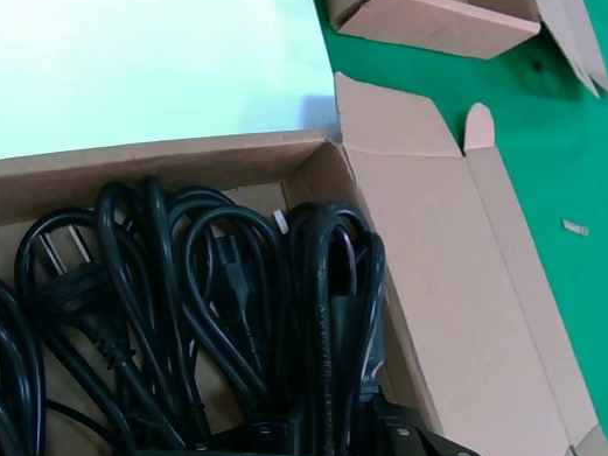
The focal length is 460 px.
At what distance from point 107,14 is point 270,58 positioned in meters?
0.09

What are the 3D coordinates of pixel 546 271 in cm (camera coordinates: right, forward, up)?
(19.9, 36.9, -3.5)

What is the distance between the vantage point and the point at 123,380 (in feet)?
0.58

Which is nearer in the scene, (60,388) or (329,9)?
(60,388)

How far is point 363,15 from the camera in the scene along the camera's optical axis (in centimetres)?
29.5

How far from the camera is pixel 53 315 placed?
0.17 m

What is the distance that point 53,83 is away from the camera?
0.20 metres

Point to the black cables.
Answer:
[230,318]

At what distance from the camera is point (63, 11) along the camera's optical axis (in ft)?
0.71

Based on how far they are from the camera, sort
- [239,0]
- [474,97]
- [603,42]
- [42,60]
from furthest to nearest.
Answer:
[603,42], [474,97], [239,0], [42,60]

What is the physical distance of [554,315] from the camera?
0.35 meters

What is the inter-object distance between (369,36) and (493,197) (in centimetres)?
15.4

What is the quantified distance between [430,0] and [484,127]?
12.0cm

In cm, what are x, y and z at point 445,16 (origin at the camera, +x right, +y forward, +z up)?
(9.8, 31.4, 14.7)

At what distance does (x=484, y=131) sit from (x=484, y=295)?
0.474 ft

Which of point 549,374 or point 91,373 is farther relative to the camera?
point 549,374

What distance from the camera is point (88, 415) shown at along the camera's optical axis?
18.4 centimetres

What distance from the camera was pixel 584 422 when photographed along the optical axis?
336mm
